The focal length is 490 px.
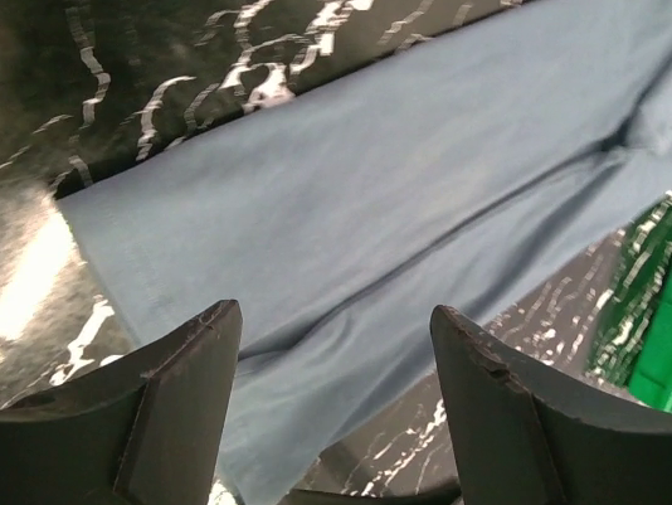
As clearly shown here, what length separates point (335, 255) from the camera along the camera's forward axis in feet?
0.956

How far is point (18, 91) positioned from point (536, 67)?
300mm

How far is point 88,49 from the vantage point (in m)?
0.180

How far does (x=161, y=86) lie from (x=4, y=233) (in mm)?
84

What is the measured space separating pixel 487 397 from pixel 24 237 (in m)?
0.184

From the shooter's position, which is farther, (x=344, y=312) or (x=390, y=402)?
(x=390, y=402)

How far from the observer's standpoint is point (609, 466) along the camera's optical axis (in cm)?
5.2

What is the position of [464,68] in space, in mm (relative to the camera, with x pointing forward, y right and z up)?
(290, 77, 110)

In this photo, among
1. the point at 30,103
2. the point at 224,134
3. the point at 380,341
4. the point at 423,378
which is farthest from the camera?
the point at 423,378

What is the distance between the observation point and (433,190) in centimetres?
31.7

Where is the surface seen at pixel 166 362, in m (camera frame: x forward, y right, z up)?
(0.093, -0.032, -0.021)

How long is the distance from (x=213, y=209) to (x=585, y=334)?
19.48 inches

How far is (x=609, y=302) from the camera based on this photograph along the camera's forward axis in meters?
0.569

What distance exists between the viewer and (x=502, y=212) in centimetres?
36.7

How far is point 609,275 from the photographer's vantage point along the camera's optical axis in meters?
0.538

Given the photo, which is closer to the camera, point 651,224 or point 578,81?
point 578,81

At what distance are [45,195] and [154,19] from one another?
81 millimetres

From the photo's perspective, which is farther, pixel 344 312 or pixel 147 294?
pixel 344 312

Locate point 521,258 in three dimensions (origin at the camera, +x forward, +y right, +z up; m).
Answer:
(0.404, 0.154, -0.005)

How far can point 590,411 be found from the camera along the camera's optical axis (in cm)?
6.8

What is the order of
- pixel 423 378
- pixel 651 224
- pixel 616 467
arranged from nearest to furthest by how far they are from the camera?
pixel 616 467
pixel 423 378
pixel 651 224

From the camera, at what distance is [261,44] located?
0.216 metres

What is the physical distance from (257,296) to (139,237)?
75mm
